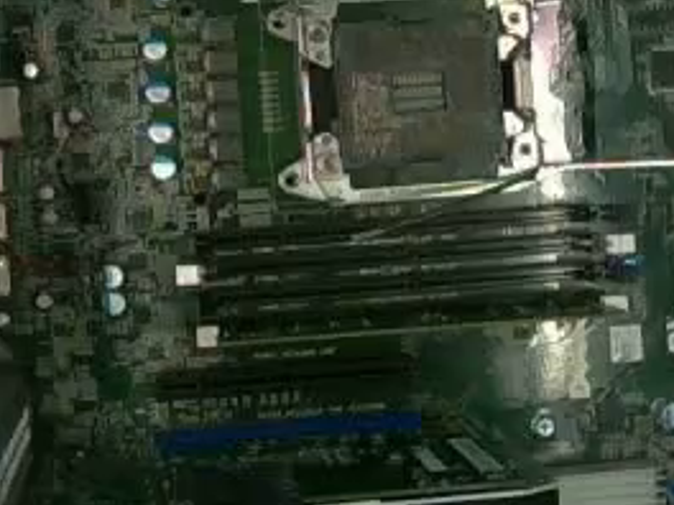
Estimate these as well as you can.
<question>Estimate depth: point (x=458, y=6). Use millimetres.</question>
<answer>Point (x=458, y=6) sits about 363 millimetres away.</answer>
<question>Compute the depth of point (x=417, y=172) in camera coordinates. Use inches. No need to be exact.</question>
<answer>It's roughly 14 inches from the lens.</answer>
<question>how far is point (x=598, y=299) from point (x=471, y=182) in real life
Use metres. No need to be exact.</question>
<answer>Close to 0.06 metres.</answer>
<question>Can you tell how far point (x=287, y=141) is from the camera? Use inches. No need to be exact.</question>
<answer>Close to 14 inches.</answer>
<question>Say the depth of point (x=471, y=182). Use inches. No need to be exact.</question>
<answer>I'd say 15 inches.</answer>
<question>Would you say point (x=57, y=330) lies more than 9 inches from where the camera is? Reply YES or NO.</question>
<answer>YES</answer>
